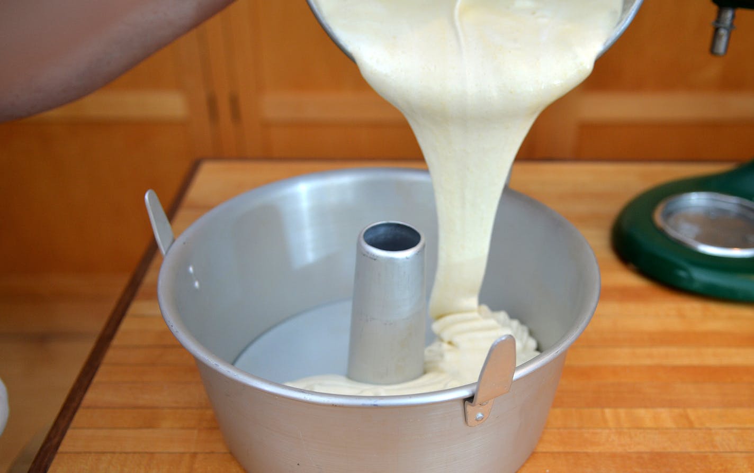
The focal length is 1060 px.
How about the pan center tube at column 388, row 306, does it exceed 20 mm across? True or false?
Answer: True.
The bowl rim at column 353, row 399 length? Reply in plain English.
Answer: Best guess, 216 mm.
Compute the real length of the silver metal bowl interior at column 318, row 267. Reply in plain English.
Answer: 279 mm or so.
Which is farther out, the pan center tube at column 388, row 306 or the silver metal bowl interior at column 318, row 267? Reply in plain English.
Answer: The silver metal bowl interior is deeper.
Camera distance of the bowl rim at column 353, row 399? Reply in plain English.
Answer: Its depth is about 487 mm.
